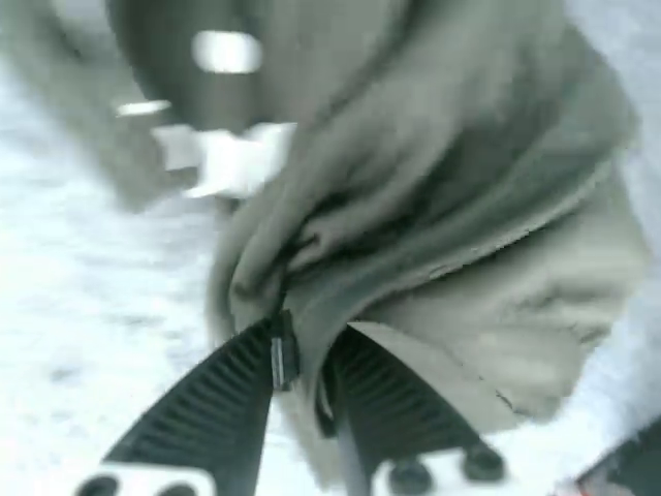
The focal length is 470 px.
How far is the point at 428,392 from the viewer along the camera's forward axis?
97 mm

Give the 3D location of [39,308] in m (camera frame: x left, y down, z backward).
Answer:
(0.111, 0.025, -0.186)

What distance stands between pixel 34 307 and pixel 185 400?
0.124 m

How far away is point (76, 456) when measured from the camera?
24.7 centimetres

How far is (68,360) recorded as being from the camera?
20.3 centimetres

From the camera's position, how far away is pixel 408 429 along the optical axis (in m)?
0.088

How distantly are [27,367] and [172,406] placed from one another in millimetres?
149

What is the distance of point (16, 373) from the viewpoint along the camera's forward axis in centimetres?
20.7

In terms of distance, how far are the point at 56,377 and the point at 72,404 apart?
2.0cm

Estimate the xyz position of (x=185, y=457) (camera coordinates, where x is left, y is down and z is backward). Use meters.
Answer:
(0.024, 0.037, -0.082)

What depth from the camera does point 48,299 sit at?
183 millimetres

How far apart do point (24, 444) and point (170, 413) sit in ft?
0.665

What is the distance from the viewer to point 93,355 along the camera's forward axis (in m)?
0.202

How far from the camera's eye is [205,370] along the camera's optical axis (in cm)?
10.5

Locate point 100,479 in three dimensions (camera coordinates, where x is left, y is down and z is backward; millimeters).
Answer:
(35, 37, -75)

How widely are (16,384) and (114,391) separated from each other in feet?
0.139

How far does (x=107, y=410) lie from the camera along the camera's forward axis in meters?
0.226
